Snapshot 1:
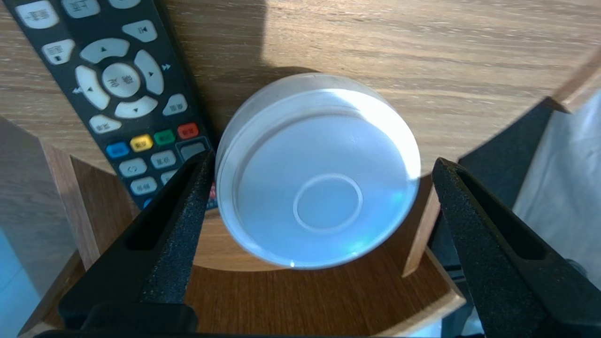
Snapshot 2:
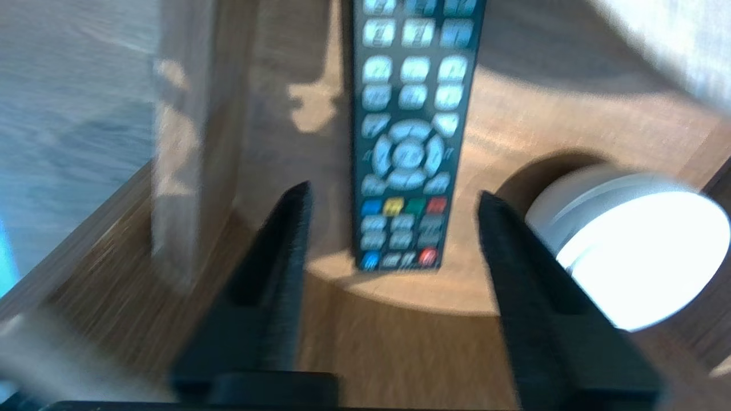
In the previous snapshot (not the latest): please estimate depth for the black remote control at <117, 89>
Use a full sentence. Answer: The depth of the black remote control at <117, 89> is 118 mm.
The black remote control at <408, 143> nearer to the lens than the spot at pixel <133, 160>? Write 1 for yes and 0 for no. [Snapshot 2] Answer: 1
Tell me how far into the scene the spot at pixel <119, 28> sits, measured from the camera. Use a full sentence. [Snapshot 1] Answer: Relative to the camera, the spot at pixel <119, 28> sits at a depth of 108 mm.
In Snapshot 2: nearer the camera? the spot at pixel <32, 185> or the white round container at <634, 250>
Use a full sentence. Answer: Comparing the spot at pixel <32, 185> and the white round container at <634, 250>, the smaller distance from the camera belongs to the white round container at <634, 250>.
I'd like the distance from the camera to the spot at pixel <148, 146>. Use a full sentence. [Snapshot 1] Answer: The distance from the camera to the spot at pixel <148, 146> is 132 mm.
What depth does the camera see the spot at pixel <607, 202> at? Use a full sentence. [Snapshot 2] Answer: The range from the camera to the spot at pixel <607, 202> is 145 mm.
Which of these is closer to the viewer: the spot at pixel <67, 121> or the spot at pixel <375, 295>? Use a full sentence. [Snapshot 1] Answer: Weighing the spot at pixel <67, 121> against the spot at pixel <375, 295> for camera distance, the nearer is the spot at pixel <67, 121>.
